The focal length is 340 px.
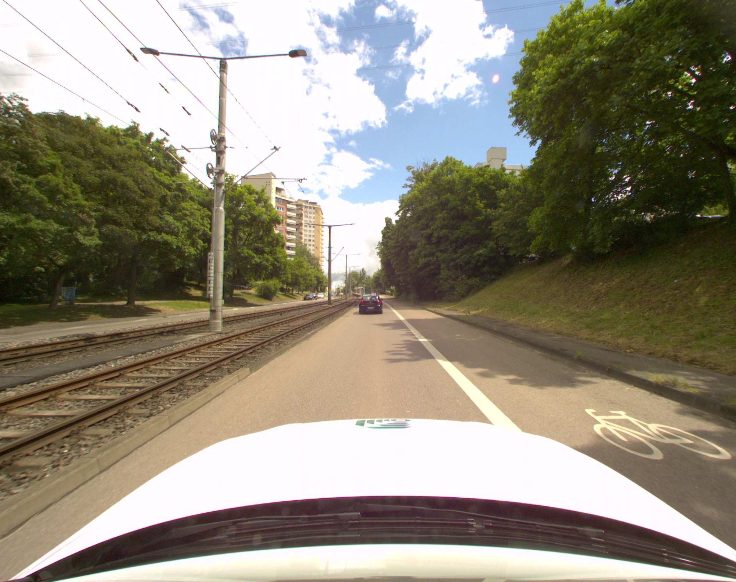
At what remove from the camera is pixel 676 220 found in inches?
546

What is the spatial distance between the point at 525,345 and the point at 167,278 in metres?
45.3

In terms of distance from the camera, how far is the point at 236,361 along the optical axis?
25.3 feet

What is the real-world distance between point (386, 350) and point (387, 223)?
51520mm

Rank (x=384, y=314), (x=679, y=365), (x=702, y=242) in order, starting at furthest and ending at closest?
(x=384, y=314) > (x=702, y=242) > (x=679, y=365)

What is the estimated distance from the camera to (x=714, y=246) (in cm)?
1085

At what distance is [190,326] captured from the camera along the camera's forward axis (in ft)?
52.6

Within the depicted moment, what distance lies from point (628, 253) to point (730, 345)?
1165 centimetres

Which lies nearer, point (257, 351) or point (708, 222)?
point (257, 351)

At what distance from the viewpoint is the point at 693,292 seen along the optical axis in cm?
912

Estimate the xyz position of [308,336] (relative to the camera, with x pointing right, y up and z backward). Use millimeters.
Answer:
(-2055, -1566, -11912)

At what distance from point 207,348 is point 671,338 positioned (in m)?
11.5

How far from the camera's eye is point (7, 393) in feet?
17.7

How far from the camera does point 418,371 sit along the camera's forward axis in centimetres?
656

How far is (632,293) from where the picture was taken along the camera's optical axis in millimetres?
11096

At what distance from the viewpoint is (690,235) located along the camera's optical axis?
13.1 meters

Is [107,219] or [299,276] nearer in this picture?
[107,219]

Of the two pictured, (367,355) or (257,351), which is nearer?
(367,355)

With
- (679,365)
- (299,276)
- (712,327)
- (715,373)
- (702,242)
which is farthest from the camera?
(299,276)

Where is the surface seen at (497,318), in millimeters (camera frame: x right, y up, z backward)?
(6365, -1339, -16316)

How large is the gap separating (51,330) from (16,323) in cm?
232

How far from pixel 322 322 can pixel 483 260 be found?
18.8 m

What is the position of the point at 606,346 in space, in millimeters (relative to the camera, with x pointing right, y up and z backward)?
(5820, -1340, -8034)
